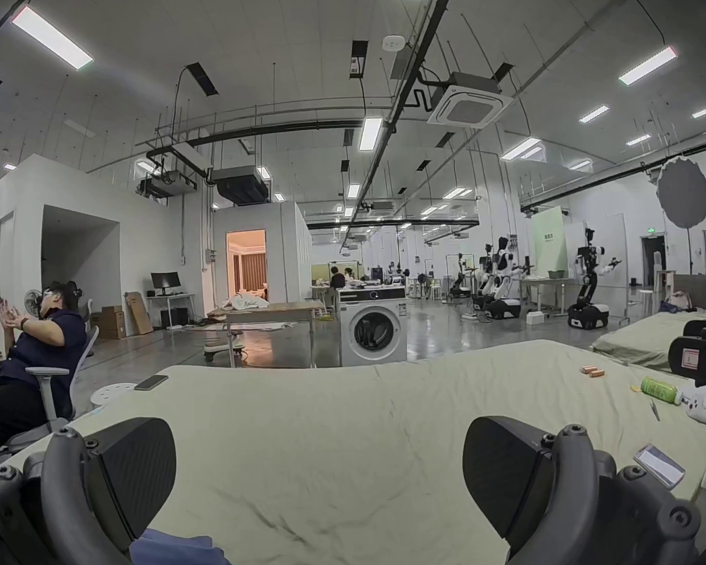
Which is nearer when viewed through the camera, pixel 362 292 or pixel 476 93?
pixel 362 292

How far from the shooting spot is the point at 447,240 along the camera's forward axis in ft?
29.369

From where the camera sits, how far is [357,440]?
0.596 meters

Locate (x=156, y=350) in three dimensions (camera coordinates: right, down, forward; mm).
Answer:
(-2946, 1045, 3340)

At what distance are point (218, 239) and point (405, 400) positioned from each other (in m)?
7.363

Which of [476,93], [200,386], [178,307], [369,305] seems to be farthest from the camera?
[178,307]

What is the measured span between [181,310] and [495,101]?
7214mm

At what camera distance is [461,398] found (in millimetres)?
779

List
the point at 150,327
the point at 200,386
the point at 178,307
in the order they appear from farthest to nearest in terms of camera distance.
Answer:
the point at 178,307 → the point at 150,327 → the point at 200,386

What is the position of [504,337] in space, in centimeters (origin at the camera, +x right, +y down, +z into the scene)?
(219.4, 77.2, 354.7)

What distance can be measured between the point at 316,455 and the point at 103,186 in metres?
5.908

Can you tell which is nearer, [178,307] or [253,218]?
[178,307]

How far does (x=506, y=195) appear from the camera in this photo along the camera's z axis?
685.4 centimetres

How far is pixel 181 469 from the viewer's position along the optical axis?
0.409 metres

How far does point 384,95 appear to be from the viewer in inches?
224.35

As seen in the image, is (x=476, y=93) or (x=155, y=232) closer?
(x=476, y=93)

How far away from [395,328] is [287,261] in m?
5.272

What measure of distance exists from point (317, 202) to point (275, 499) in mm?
9467

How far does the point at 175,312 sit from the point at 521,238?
9.074m

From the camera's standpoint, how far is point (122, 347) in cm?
330.4

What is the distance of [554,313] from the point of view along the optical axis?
183.61 inches

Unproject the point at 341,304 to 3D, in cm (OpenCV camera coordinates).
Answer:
(-9.3, 18.9, 232.6)

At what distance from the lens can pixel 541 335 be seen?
3415 mm
